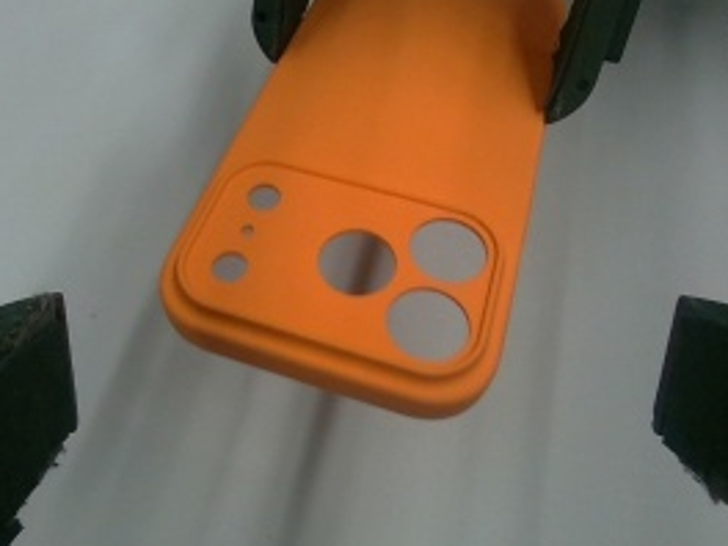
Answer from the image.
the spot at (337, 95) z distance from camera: 6.3 inches
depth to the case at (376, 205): 5.5 inches
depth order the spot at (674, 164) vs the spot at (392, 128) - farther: the spot at (674, 164)
